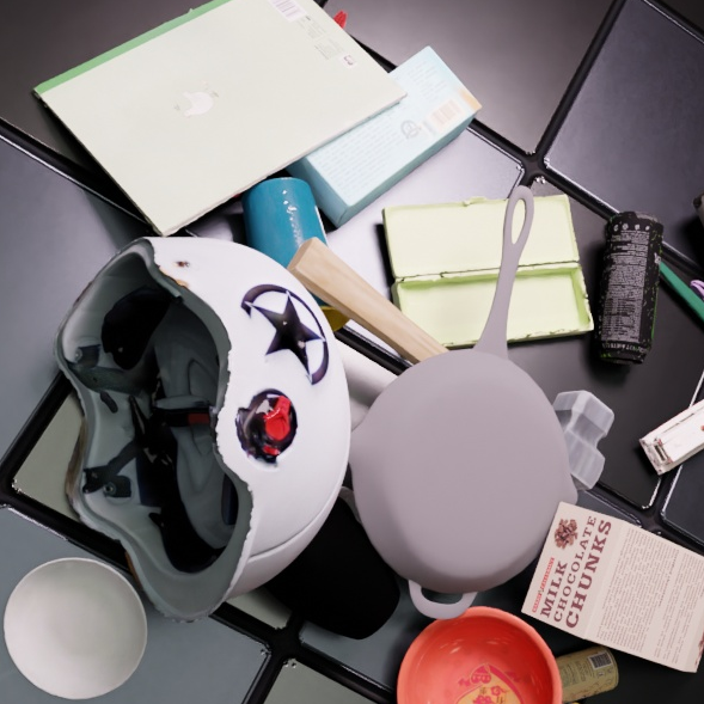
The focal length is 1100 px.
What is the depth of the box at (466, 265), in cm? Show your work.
Edges: (391, 273), (583, 274)
Real span parallel to the image plane ≈ 17.4 cm
Span in pixels = √((583 − 391)² + (274 − 273)²) = 192 px
Distance = focal length × real span ÷ span in pixels = 1100 × 17.4 ÷ 192 = 99.7 cm
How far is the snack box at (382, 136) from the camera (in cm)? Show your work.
Edges: (313, 197), (457, 78)
Real span parallel to the image plane ≈ 16.6 cm
Span in pixels = √((457 − 313)² + (197 − 78)²) = 187 px
Distance = focal length × real span ÷ span in pixels = 1100 × 16.6 ÷ 187 = 97.6 cm
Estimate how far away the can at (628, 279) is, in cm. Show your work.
Edges: (635, 212), (620, 364)
Real span parallel to the image plane ≈ 14.2 cm
Span in pixels = √((635 − 620)² + (364 − 212)²) = 153 px
Distance = focal length × real span ÷ span in pixels = 1100 × 14.2 ÷ 153 = 102.1 cm
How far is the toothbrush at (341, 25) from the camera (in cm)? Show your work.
Edges: (347, 12), (265, 180)
Real span parallel to the image plane ≈ 16.5 cm
Span in pixels = √((347 − 265)² + (180 − 12)²) = 187 px
Distance = focal length × real span ÷ span in pixels = 1100 × 16.5 ÷ 187 = 97.1 cm
